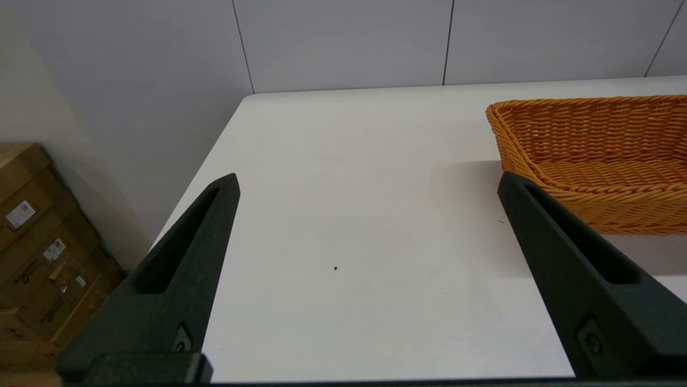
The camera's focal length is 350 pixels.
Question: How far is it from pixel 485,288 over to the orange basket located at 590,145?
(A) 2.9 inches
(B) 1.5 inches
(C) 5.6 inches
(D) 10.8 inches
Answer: (D)

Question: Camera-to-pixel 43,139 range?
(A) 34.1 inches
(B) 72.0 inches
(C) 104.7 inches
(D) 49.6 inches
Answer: (A)

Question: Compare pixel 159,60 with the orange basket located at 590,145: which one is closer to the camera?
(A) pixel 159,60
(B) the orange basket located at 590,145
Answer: (B)

